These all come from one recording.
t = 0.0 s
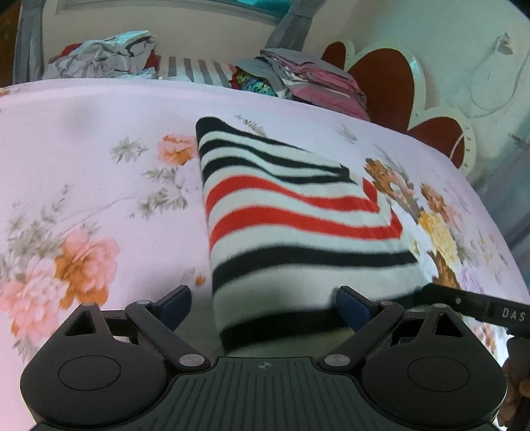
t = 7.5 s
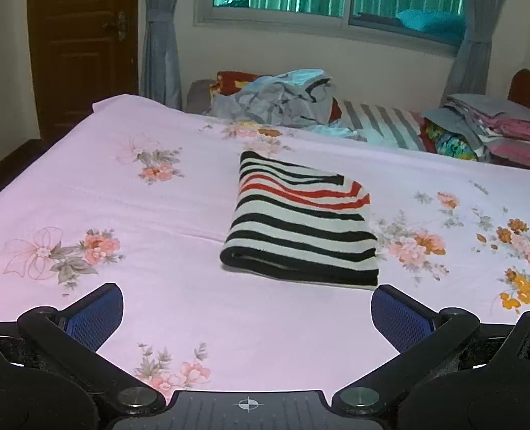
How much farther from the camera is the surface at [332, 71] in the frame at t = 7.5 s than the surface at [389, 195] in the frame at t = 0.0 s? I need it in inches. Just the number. 67.5
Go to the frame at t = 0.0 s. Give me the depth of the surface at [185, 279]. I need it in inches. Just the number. 7.0
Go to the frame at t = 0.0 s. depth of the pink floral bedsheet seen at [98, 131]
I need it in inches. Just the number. 9.3
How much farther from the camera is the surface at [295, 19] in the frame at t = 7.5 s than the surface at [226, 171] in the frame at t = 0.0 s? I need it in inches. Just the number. 70.0
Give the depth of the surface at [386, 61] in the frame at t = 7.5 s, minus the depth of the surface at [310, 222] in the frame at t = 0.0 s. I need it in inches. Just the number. 73.2
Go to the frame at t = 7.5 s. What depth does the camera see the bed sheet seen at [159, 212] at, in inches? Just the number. 24.0
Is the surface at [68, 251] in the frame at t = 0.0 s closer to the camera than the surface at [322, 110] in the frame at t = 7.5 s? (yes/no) yes
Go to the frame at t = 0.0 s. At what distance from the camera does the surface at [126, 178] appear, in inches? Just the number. 8.5
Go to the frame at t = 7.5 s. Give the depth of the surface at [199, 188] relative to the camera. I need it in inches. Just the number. 26.8
